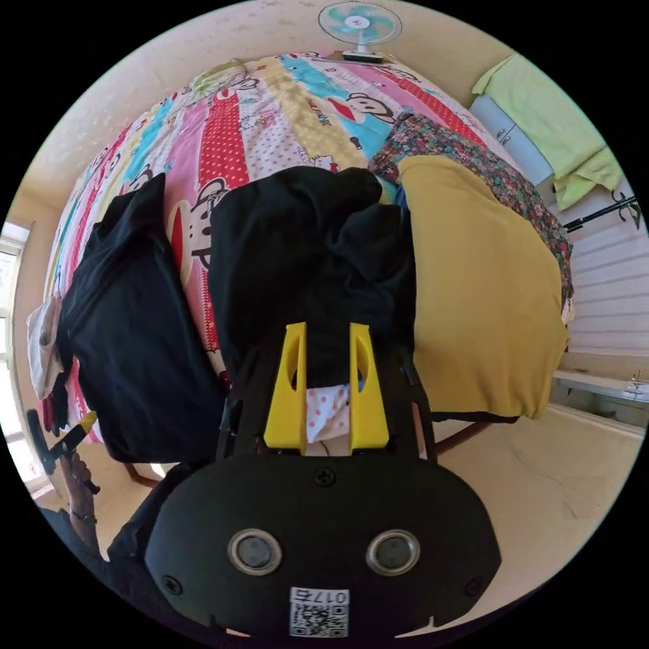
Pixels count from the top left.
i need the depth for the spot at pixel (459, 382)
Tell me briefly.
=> Roughly 15.7 cm.
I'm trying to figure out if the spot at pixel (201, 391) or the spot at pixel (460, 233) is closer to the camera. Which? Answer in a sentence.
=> I'd say the spot at pixel (460, 233).
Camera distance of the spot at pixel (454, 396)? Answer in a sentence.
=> I'd say 15.8 cm.
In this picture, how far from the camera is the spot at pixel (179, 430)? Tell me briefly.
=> Roughly 25.7 cm.
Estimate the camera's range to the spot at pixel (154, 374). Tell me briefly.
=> Roughly 26.3 cm from the viewpoint.
